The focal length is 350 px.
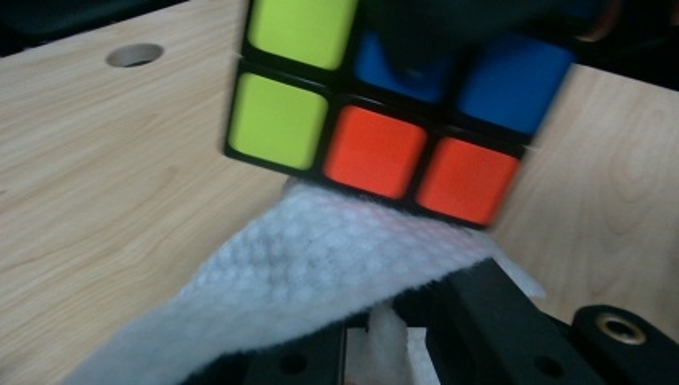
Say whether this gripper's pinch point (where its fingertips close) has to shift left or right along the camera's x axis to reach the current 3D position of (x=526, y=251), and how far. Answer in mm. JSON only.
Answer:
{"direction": "right", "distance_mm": 85}

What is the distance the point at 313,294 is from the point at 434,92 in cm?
5.1

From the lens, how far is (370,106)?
0.262ft

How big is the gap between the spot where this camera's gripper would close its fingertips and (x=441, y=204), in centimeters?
3.5

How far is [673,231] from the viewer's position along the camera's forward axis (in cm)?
18.5

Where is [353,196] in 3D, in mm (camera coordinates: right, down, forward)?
(4, 1, 80)

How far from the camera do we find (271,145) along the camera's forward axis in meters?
0.086

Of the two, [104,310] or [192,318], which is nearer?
[192,318]

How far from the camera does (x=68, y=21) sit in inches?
31.86

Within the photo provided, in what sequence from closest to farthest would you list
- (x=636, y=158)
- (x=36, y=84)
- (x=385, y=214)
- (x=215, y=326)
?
(x=215, y=326)
(x=385, y=214)
(x=636, y=158)
(x=36, y=84)

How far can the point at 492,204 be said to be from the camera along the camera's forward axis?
8.6cm

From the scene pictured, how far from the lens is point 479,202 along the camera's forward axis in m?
0.085

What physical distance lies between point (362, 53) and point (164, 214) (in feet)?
0.519

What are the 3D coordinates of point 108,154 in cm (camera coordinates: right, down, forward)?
(-14.9, -2.4, 22.3)

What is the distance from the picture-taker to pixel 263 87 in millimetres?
80

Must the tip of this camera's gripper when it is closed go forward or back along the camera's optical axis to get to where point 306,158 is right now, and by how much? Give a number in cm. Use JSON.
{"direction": "back", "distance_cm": 2.5}

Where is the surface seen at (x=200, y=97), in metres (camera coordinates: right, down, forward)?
(-0.107, -0.074, 0.270)

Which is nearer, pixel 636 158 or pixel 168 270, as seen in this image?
pixel 168 270

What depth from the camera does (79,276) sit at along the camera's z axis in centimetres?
16.3

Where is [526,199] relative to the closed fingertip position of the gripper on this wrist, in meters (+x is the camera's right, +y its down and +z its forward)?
(0.098, -0.002, 0.087)

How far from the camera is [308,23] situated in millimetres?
74

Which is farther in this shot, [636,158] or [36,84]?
[36,84]

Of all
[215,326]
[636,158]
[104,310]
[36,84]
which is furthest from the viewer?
[36,84]

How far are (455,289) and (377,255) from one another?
0.053 feet

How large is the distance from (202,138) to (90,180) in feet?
0.229

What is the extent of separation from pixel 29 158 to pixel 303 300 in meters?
0.251

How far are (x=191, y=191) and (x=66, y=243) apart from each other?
65 mm
